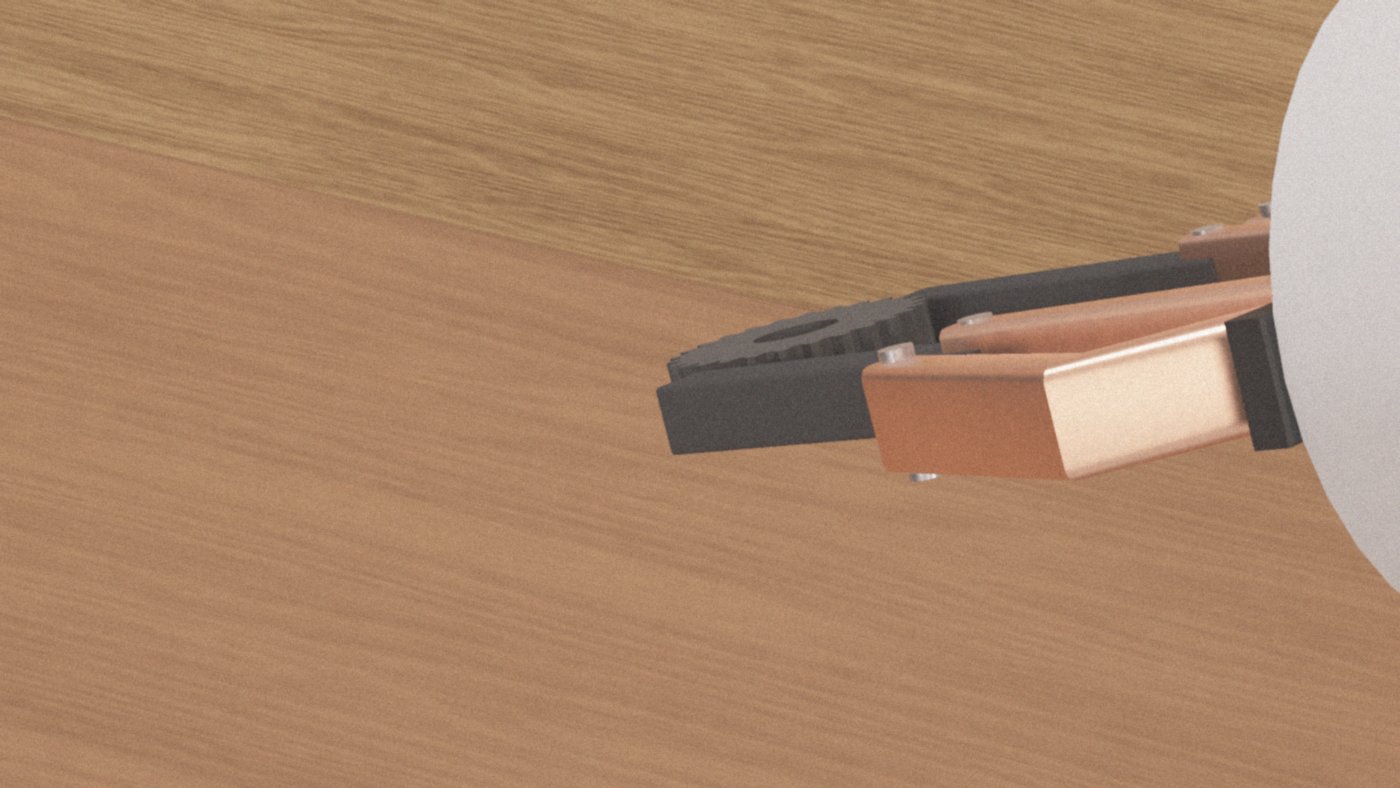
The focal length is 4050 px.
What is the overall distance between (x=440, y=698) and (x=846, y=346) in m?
0.28

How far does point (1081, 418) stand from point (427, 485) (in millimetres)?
384

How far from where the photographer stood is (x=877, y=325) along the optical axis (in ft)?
1.82

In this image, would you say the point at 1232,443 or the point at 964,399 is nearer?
the point at 964,399

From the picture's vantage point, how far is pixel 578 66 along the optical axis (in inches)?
76.78

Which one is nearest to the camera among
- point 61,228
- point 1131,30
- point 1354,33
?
point 1354,33

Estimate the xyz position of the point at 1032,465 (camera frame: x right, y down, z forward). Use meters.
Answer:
(0.038, 0.008, 0.467)

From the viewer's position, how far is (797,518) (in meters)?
0.82

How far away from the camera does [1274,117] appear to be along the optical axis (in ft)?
6.33

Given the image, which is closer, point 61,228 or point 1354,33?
point 1354,33

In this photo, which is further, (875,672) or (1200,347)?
(875,672)

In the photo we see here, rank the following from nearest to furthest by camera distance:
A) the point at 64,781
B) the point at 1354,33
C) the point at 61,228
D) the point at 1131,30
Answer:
the point at 1354,33 → the point at 64,781 → the point at 61,228 → the point at 1131,30

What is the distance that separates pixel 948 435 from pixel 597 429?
35.6 cm

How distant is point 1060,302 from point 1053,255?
4.422 ft

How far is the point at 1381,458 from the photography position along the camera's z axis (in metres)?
0.45

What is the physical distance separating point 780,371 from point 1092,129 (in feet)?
4.63

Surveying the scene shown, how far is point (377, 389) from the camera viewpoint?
2.756ft

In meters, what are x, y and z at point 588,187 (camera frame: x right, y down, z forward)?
(-0.053, -0.098, 1.920)

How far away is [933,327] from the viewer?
57.4 cm

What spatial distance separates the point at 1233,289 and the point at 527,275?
38.6 centimetres

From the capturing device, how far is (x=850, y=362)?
20.61 inches

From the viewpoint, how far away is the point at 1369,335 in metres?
0.44

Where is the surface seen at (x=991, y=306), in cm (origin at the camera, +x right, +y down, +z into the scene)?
(4.1, -1.2, 56.5)
